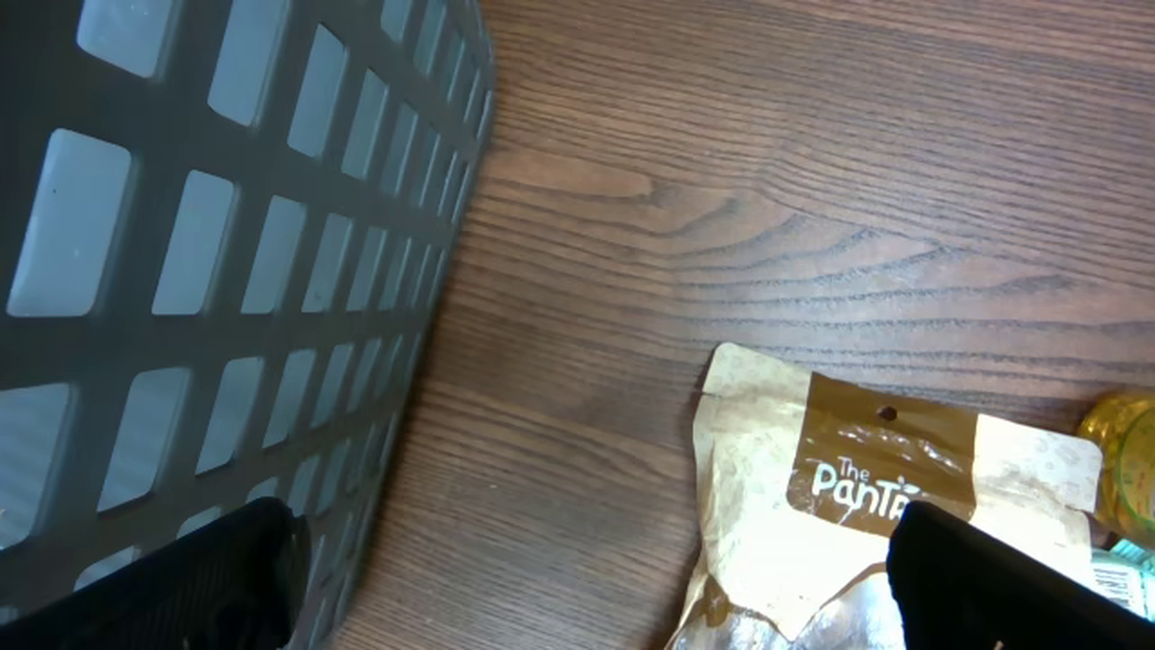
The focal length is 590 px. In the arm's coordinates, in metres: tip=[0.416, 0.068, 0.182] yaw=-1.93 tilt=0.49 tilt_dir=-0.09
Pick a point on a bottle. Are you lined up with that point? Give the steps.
Bottle: pixel (1116, 427)
Spot straight below the gripper: (632, 404)
Offset right in the picture: about 0.193 m
Offset up in the picture: about -0.001 m
Picture right, in the arm's axes = (cos(yaw), sin(yaw)) = (cos(-1.93), sin(-1.93)) = (-0.352, -0.936)
Picture up, in the arm's axes = (-sin(yaw), cos(yaw)) = (0.936, -0.352)
Move = offset right * picture right + offset up * picture up = 0.193 * (-0.352, -0.936) + (-0.001) * (0.936, -0.352) = (-0.069, -0.180) m
Goal = tip + move = (0.416, 0.068) + (-0.069, -0.180) = (0.347, -0.112) m
Length of the move = sqrt((-0.069)^2 + (-0.180)^2) = 0.193 m
Lined up (within 0.02 m)? 0.193 >= 0.02, so no
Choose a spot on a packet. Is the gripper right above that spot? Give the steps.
Packet: pixel (820, 452)
Spot straight below the gripper: (632, 404)
Offset right in the picture: about 0.079 m
Offset up in the picture: about -0.014 m
Picture right, in the arm's axes = (cos(yaw), sin(yaw)) = (cos(-1.93), sin(-1.93)) = (-0.352, -0.936)
Picture up, in the arm's axes = (-sin(yaw), cos(yaw)) = (0.936, -0.352)
Move = offset right * picture right + offset up * picture up = 0.079 * (-0.352, -0.936) + (-0.014) * (0.936, -0.352) = (-0.041, -0.069) m
Goal = tip + move = (0.416, 0.068) + (-0.041, -0.069) = (0.375, -0.001) m
Length of the move = sqrt((-0.041)^2 + (-0.069)^2) = 0.080 m
Lined up (within 0.02 m)? 0.080 >= 0.02, so no
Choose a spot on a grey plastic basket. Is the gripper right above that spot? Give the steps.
Grey plastic basket: pixel (242, 136)
Spot straight below the gripper: (632, 404)
Offset right in the picture: about -0.078 m
Offset up in the picture: about 0.076 m
Picture right, in the arm's axes = (cos(yaw), sin(yaw)) = (cos(-1.93), sin(-1.93)) = (-0.352, -0.936)
Picture up, in the arm's axes = (-sin(yaw), cos(yaw)) = (0.936, -0.352)
Move = offset right * picture right + offset up * picture up = -0.078 * (-0.352, -0.936) + 0.076 * (0.936, -0.352) = (0.099, 0.046) m
Goal = tip + move = (0.416, 0.068) + (0.099, 0.046) = (0.515, 0.114) m
Length of the move = sqrt(0.099^2 + 0.046^2) = 0.109 m
Lined up (within 0.02 m)? 0.109 >= 0.02, so no
